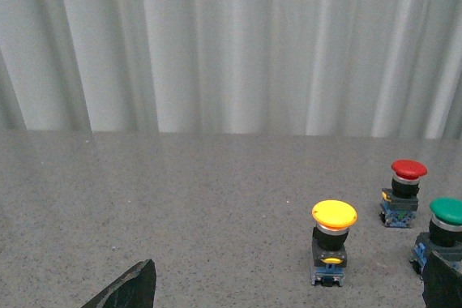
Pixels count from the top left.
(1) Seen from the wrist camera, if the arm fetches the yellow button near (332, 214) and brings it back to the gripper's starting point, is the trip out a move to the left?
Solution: No
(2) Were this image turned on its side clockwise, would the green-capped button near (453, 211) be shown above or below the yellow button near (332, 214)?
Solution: Below
